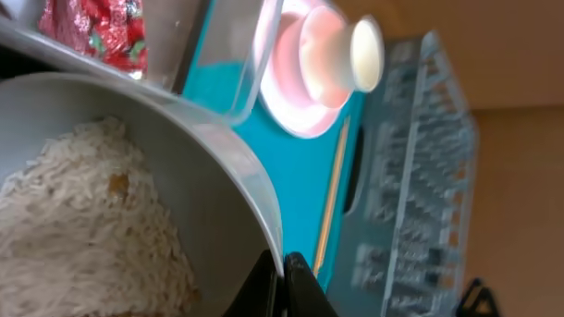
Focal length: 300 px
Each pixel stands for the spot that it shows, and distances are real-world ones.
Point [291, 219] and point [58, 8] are 308 millimeters apart.
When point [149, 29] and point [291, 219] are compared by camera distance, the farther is point [291, 219].
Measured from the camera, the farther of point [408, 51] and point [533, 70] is point [533, 70].
